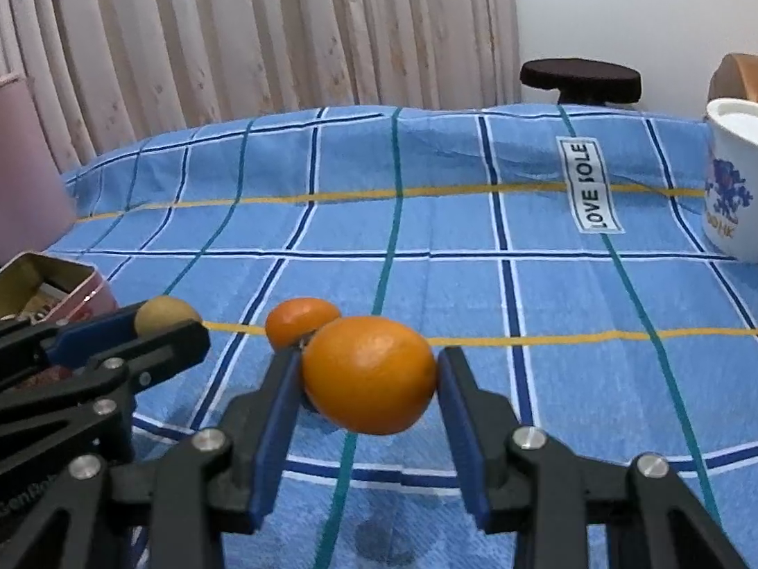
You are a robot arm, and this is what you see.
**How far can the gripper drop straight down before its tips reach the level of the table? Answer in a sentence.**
To bring its tips level with the table, the hand must descend 5.9 cm.

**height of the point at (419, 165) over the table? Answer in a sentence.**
Measured up from the table, the point at (419, 165) is at 2.5 cm.

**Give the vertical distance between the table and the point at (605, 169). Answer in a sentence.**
Relative to the table, the height of the point at (605, 169) is 2.6 cm.

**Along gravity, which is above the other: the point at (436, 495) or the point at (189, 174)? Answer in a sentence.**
The one that's higher is the point at (189, 174).

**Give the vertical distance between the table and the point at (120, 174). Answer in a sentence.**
Measured up from the table, the point at (120, 174) is at 3.5 cm.

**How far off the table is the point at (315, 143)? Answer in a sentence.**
Relative to the table, the height of the point at (315, 143) is 4.2 cm.

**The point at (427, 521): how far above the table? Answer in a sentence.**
The point at (427, 521) is 0.0 cm above the table.

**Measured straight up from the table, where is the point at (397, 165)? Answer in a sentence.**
The point at (397, 165) is 2.5 cm above the table.

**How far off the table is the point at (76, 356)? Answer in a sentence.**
The point at (76, 356) is 6.3 cm above the table.

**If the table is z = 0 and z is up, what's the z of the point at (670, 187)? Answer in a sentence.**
Relative to the table, the height of the point at (670, 187) is 1.6 cm.

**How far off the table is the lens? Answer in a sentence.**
The lens's height over the table is 15.9 cm.

